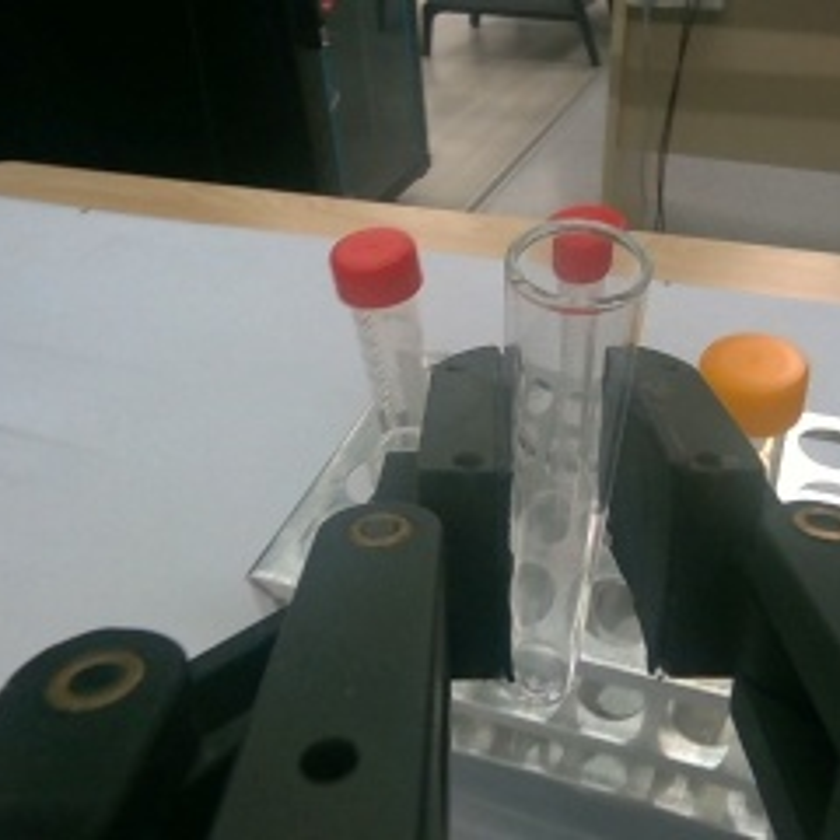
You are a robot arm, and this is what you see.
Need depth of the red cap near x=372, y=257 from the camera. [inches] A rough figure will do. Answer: 7 in
